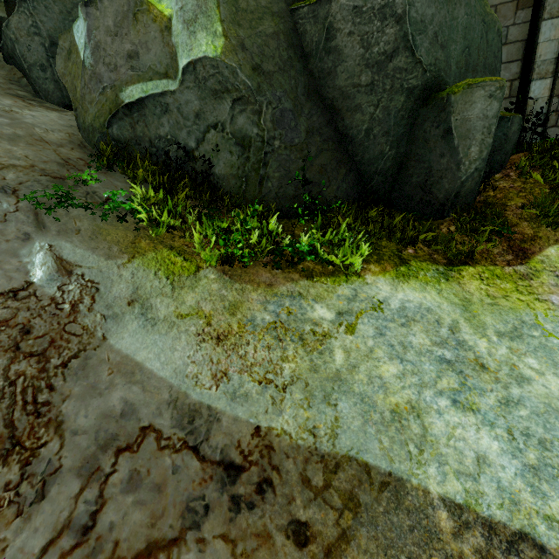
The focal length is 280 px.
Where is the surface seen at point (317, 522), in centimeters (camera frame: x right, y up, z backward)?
(32, -205, -236)

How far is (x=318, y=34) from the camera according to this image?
5.04 metres

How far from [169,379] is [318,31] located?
6195 millimetres

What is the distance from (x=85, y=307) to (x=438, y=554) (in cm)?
420

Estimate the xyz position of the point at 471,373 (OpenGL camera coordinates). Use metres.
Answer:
(2.21, -1.08, -3.22)

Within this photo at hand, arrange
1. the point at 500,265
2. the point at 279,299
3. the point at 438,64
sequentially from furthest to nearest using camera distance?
the point at 438,64, the point at 500,265, the point at 279,299

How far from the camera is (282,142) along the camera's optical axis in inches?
208

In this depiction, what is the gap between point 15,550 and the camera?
2.13 meters

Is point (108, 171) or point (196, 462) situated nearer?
point (196, 462)

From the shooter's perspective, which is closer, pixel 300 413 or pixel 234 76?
pixel 300 413

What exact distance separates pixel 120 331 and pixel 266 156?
390 centimetres

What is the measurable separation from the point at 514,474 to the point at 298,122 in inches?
228

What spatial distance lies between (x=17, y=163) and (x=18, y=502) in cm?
471

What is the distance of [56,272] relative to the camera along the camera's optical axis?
11.7 ft

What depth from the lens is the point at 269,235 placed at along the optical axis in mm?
4699

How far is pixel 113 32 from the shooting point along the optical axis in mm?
5102

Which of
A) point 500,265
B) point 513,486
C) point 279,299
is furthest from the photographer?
point 500,265

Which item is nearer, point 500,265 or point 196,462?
point 196,462

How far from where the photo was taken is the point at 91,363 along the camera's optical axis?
9.86ft

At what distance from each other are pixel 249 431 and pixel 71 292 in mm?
2724

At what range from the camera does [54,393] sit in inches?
110

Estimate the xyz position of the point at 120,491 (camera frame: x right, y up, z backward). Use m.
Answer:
(-1.37, -1.83, -2.41)

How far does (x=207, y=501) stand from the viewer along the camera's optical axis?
2.42m
